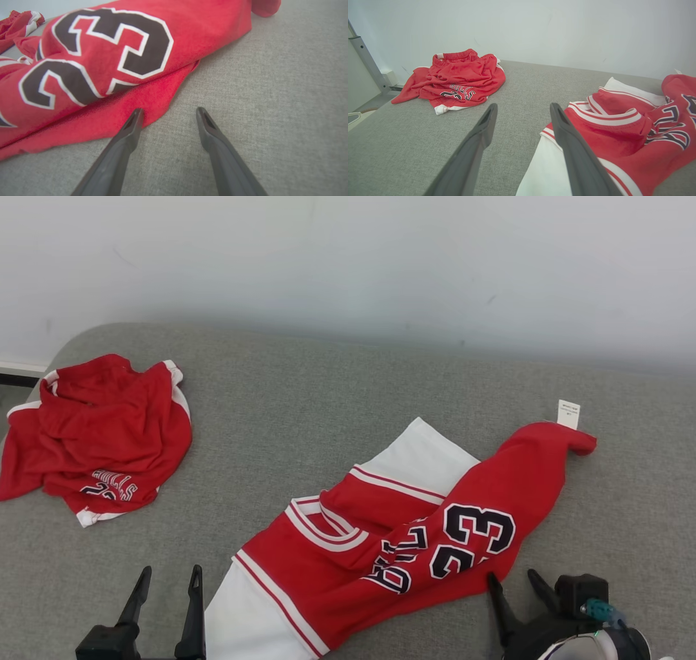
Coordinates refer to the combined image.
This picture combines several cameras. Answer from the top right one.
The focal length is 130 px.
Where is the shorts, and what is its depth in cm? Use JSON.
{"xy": [456, 80], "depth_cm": 25.3}
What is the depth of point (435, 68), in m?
0.325
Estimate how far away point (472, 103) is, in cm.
23.5
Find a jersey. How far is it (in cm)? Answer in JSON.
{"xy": [620, 130], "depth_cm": 18.0}
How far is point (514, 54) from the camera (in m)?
0.592
